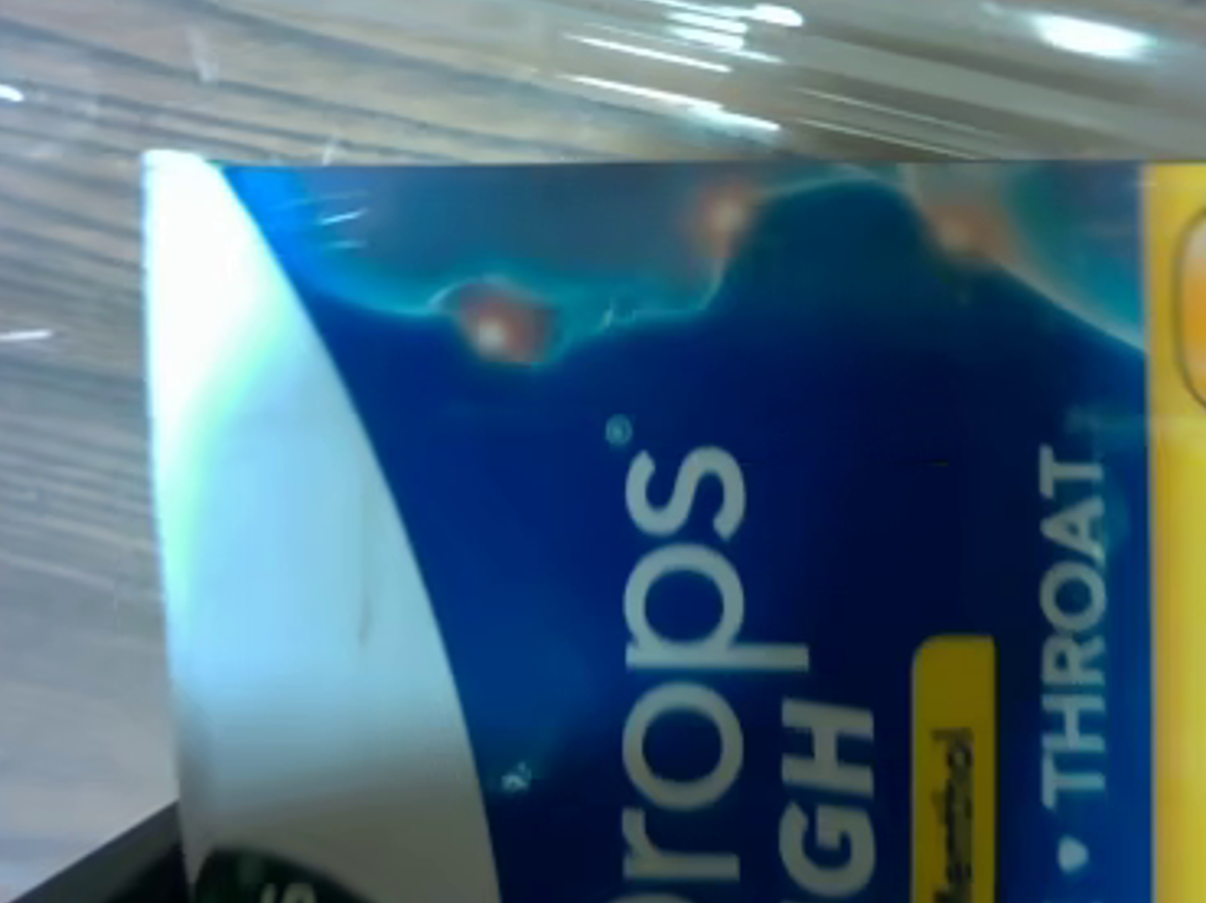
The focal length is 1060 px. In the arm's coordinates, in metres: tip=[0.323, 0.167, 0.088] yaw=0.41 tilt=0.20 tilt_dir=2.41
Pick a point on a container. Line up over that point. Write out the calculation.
Container: pixel (4, 14)
Where the gripper would land: (779, 490)
Gap right in the image ~ -0.137 m
Gap up in the image ~ 0.081 m
Image right, in the arm's axes = (cos(yaw), sin(yaw)) = (cos(0.41), sin(0.41)) = (0.917, 0.399)
Image up, in the arm's axes = (-sin(yaw), cos(yaw)) = (-0.399, 0.917)
Move = gap right * image right + gap up * image up = -0.137 * (0.917, 0.399) + 0.081 * (-0.399, 0.917) = (-0.158, 0.020) m
New position = tip + move = (0.323, 0.167) + (-0.158, 0.020) = (0.165, 0.187) m
Length of the move = sqrt((-0.158)**2 + 0.020**2) = 0.159 m
Lined up to begin with (within 0.02 m)? 0.159 >= 0.02, so no
